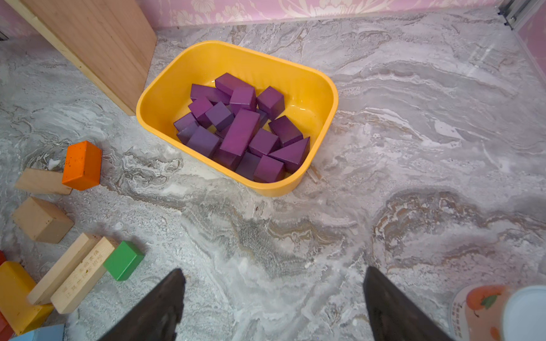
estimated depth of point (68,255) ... 24.1cm
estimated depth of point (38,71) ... 43.9cm
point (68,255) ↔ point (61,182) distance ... 12.4cm
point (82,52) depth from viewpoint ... 26.0cm
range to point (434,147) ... 27.3cm
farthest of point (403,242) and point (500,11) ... Point (500,11)
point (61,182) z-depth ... 30.3cm
